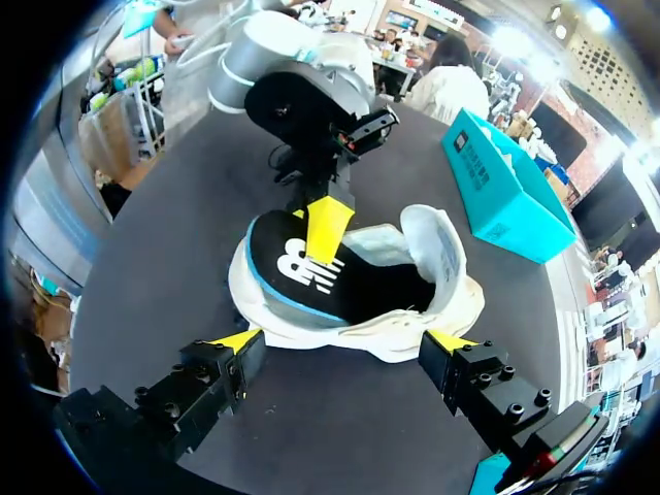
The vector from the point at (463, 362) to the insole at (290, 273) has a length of 4.0 inches.
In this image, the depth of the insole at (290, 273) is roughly 4.9 inches.
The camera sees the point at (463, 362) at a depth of 2.6 inches.
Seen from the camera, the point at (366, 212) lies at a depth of 12.8 inches.
